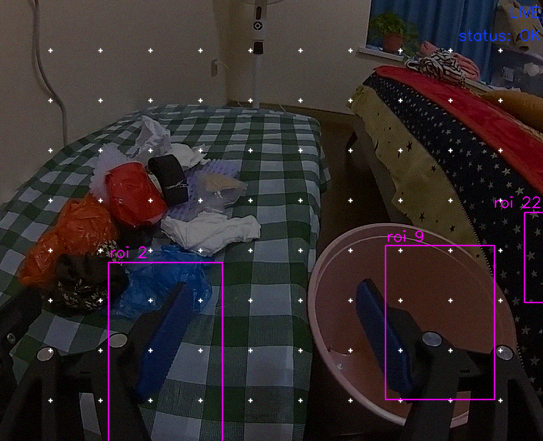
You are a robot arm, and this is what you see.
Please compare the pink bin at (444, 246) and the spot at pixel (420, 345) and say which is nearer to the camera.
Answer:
The spot at pixel (420, 345).
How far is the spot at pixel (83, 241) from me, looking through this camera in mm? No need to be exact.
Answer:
202 mm.
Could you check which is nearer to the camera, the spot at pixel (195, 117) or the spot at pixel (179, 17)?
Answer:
The spot at pixel (195, 117).
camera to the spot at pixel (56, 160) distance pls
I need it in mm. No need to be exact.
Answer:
363 mm.
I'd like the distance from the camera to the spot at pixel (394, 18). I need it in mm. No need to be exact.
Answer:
1270 mm.
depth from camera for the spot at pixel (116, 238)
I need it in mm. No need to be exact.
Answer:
237 mm.
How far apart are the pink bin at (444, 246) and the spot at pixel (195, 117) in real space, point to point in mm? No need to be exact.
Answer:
531 mm.
